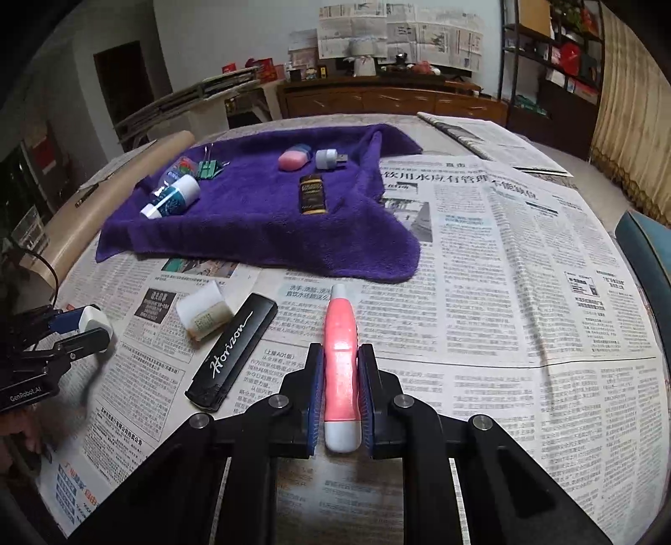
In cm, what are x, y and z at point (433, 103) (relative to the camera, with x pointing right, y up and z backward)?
(71.0, 139.1, -150.7)

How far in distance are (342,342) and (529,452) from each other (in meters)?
0.121

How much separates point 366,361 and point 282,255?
106 millimetres

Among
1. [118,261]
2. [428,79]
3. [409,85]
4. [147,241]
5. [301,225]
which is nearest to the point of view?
[301,225]

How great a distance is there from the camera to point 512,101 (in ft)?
4.396

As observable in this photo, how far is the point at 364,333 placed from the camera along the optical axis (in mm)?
147

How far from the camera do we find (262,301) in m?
0.156

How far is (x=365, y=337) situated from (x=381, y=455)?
8.6cm

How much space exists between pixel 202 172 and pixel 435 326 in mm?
357

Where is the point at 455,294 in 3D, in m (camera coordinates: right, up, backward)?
(0.075, -0.005, -0.157)

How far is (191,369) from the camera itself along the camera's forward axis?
139mm

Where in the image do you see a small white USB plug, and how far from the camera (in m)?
(329,158), 0.257 m

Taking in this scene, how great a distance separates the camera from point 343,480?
0.097 meters

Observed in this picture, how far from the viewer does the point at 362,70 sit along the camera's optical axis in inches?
56.14

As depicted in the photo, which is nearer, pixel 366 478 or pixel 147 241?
pixel 366 478

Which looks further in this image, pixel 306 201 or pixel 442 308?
pixel 306 201

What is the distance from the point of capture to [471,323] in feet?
0.470

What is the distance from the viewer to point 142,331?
0.160 meters
